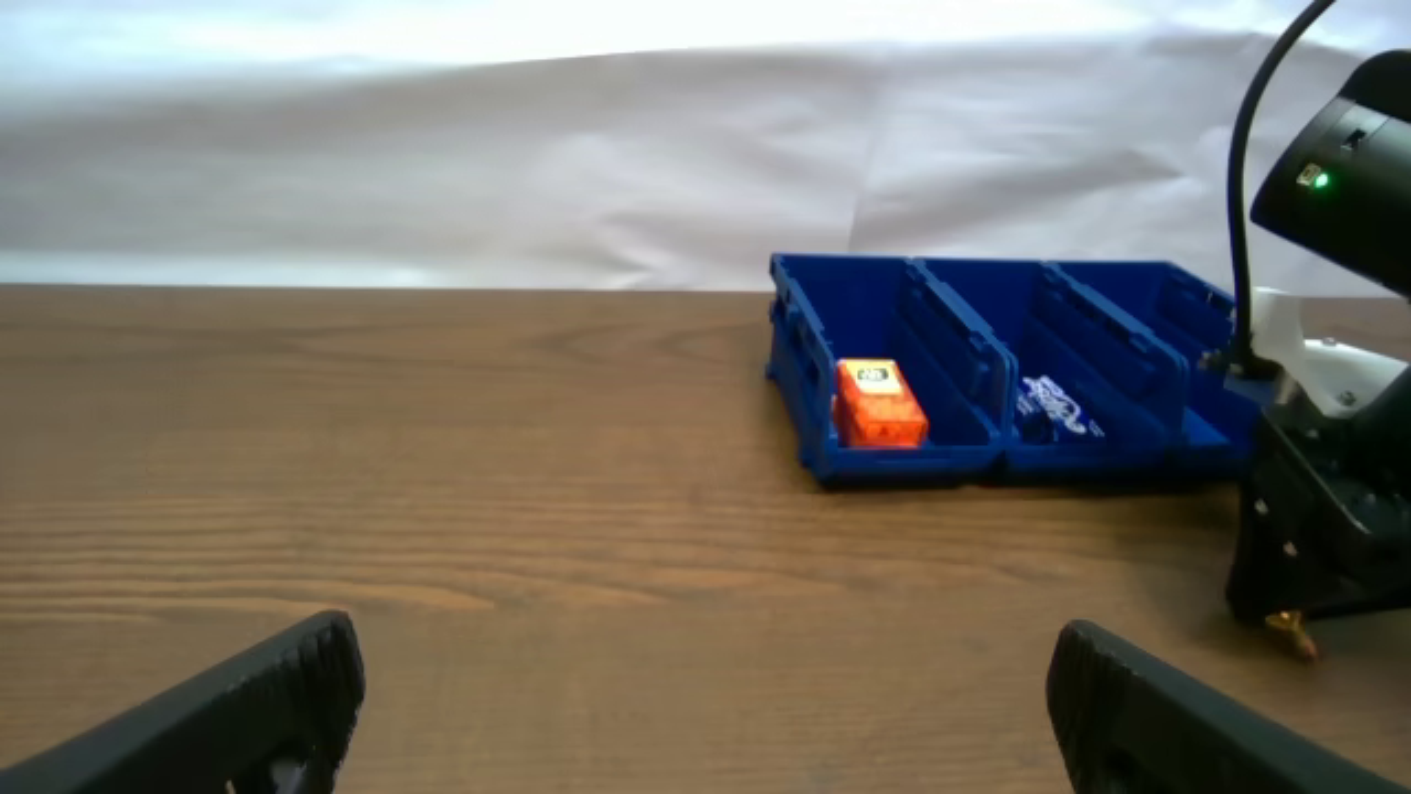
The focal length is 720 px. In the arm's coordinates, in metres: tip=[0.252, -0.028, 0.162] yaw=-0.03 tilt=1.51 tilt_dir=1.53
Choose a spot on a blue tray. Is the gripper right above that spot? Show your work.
Blue tray: at (1114, 351)
Going straight down, the gripper lands: below the picture
Offset right in the picture ≈ 0.242 m
Offset up in the picture ≈ 0.333 m
Picture right, in the arm's axes = (cos(yaw), sin(yaw)) = (cos(-0.03), sin(-0.03)) = (1.000, -0.030)
Picture up, in the arm's axes = (-sin(yaw), cos(yaw)) = (0.030, 1.000)
Move = offset right × picture right + offset up × picture up = 0.242 × (1.000, -0.030) + 0.333 × (0.030, 1.000) = (0.252, 0.326) m
New position = tip + move = (0.252, -0.028) + (0.252, 0.326) = (0.504, 0.298) m
Length of the move = √(0.252² + 0.326²) = 0.412 m
Lined up (within 0.02 m)? 0.412 ≥ 0.02, so no
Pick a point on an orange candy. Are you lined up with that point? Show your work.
Orange candy: at (878, 417)
Going straight down, the gripper lands: below the picture
Offset right in the picture ≈ 0.094 m
Offset up in the picture ≈ 0.272 m
Picture right, in the arm's axes = (cos(yaw), sin(yaw)) = (cos(-0.03), sin(-0.03)) = (1.000, -0.030)
Picture up, in the arm's axes = (-sin(yaw), cos(yaw)) = (0.030, 1.000)
Move = offset right × picture right + offset up × picture up = 0.094 × (1.000, -0.030) + 0.272 × (0.030, 1.000) = (0.102, 0.269) m
New position = tip + move = (0.252, -0.028) + (0.102, 0.269) = (0.354, 0.241) m
Length of the move = √(0.102² + 0.269²) = 0.288 m
Lined up (within 0.02 m)? 0.288 ≥ 0.02, so no
